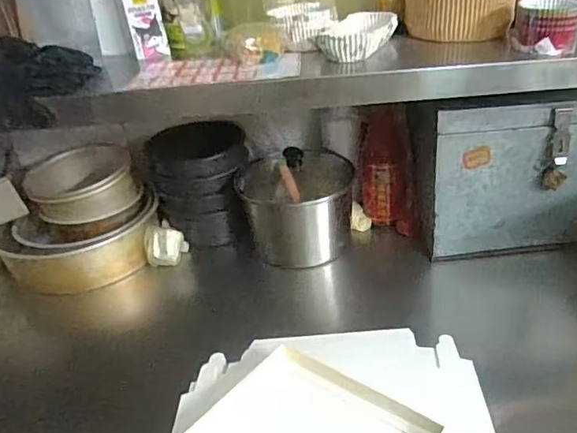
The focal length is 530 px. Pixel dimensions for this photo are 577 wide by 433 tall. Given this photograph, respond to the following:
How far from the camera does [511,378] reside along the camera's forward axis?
895 millimetres

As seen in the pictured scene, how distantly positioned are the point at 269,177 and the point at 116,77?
275 millimetres

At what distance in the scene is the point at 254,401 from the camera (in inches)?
22.68

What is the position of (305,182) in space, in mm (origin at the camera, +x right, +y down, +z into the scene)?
(32, -56, 922)

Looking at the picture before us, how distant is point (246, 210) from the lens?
2.854 ft

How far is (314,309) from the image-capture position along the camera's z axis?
3.068 ft

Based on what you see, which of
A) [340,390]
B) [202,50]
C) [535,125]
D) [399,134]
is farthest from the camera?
[399,134]

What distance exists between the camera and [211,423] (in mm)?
555

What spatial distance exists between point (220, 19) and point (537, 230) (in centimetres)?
57.3

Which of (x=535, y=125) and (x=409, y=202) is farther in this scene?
(x=409, y=202)

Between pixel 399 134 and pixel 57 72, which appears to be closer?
pixel 57 72

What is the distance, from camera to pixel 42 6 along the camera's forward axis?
75.2 centimetres

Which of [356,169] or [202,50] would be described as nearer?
[202,50]

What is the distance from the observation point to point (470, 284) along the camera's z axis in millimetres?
978

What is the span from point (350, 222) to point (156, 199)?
1.073ft

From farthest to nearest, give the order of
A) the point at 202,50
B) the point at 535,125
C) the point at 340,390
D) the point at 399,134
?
the point at 399,134, the point at 202,50, the point at 535,125, the point at 340,390

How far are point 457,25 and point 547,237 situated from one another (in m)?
0.357

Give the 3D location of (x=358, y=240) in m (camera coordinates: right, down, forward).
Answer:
(0.125, 0.043, 0.932)

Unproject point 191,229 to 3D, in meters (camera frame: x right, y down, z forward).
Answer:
(-0.160, 0.025, 0.941)

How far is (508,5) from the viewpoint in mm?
693

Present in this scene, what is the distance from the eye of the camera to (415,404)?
0.577 metres

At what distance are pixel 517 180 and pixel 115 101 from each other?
2.231ft

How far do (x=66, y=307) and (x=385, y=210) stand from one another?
0.557 metres
